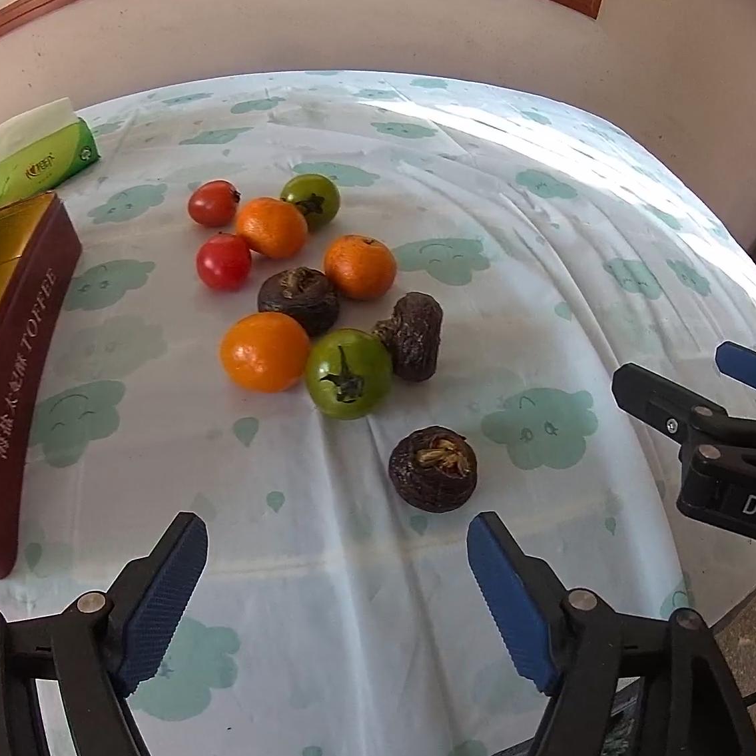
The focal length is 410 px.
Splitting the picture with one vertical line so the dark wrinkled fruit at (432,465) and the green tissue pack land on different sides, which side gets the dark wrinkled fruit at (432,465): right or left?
right
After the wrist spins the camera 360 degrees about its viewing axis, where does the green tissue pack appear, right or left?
left
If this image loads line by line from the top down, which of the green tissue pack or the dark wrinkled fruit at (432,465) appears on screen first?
the green tissue pack
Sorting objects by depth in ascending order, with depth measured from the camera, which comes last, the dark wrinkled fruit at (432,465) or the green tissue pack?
the green tissue pack
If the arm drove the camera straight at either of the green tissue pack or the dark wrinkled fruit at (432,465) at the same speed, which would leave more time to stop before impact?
the green tissue pack
